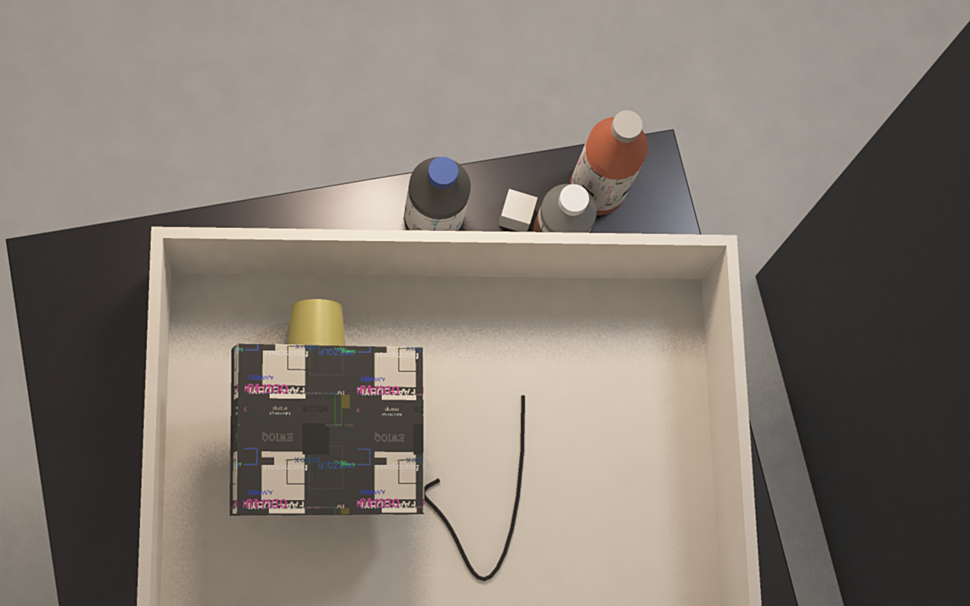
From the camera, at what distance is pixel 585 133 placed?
107.49 inches

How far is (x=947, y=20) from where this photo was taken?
2.858 metres

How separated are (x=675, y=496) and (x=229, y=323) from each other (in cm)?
50.8

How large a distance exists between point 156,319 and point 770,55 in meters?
1.450

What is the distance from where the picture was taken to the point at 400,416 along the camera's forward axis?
1.676 meters

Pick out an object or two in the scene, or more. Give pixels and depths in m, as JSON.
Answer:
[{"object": "block", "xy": [517, 211], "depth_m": 1.837}, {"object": "box", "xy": [326, 430], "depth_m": 1.655}]

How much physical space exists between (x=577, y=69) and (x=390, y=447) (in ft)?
4.055

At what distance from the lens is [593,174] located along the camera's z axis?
5.851 feet

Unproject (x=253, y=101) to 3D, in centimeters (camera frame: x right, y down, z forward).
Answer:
(-36.8, -32.1, 268.8)

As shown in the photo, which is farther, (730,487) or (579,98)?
(579,98)

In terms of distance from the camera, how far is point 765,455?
8.550 feet

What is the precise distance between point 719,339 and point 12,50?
4.604ft

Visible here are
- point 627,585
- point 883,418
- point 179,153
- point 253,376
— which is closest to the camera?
point 253,376

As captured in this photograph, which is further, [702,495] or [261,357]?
[702,495]

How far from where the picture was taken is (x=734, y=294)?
174.1 cm

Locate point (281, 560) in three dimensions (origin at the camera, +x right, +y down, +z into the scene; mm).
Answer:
(-208, 264, 1732)

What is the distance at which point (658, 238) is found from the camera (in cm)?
175.0

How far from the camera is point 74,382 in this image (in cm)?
176.6
